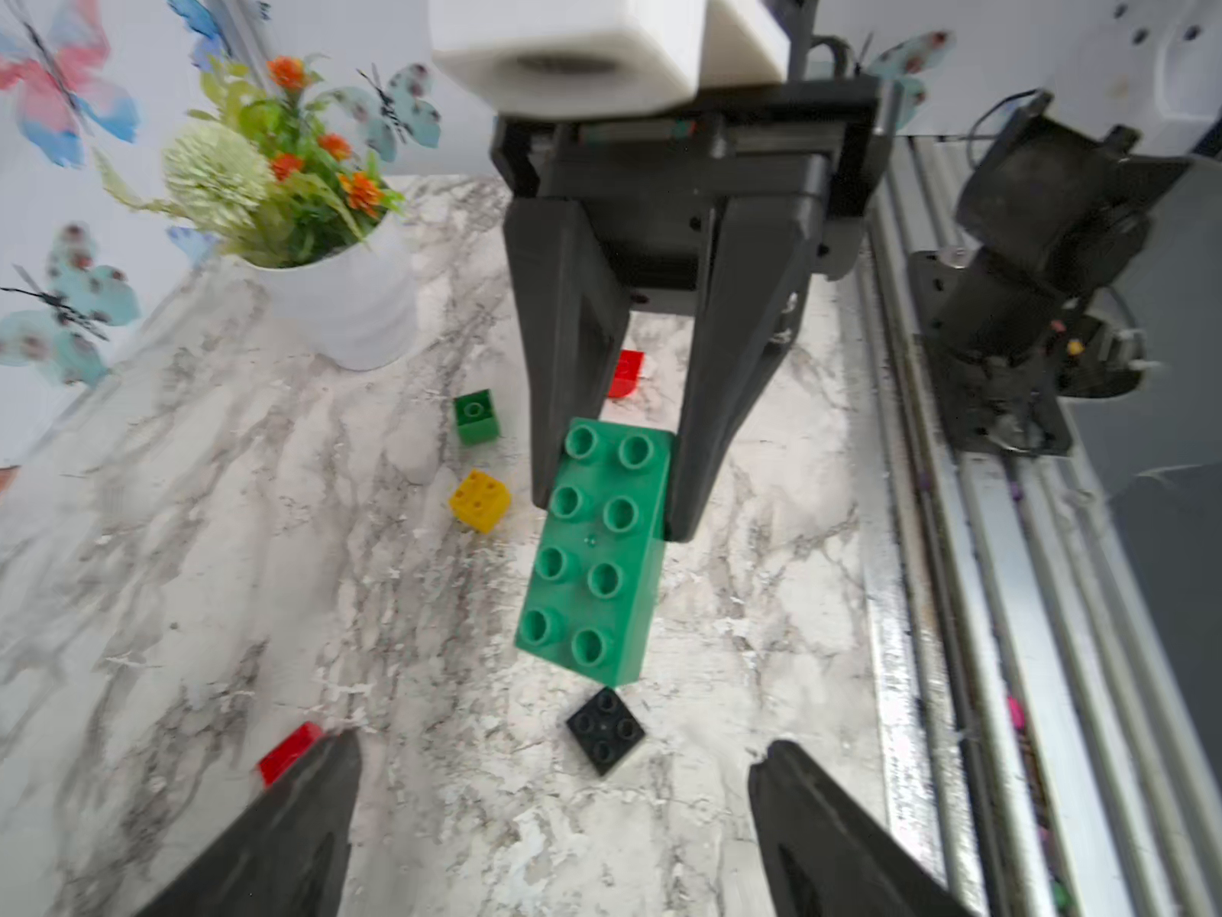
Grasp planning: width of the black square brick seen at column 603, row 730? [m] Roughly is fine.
0.03m

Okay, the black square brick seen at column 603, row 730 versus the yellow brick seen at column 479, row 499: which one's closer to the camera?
the black square brick

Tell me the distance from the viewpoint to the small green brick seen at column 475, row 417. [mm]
396mm

